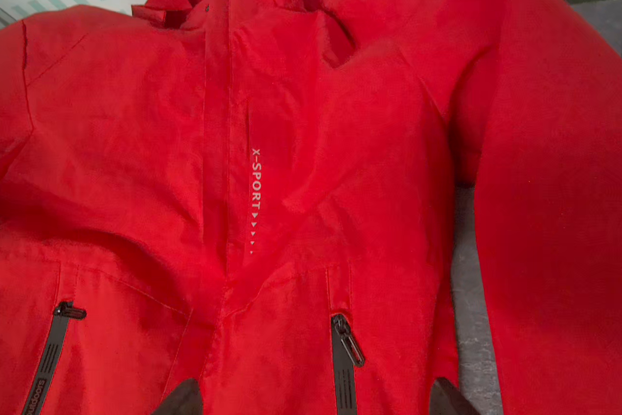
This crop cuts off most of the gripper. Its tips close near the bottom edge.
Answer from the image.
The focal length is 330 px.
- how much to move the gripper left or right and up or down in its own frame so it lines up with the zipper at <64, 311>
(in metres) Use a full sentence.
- The in-plane displacement from the gripper axis to the zipper at <64, 311> amounts to 0.251m to the left and 0.134m down.
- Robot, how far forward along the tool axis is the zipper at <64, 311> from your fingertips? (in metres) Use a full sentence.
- For the fingertips to be even with the zipper at <64, 311>, the arm must advance 0.187m.
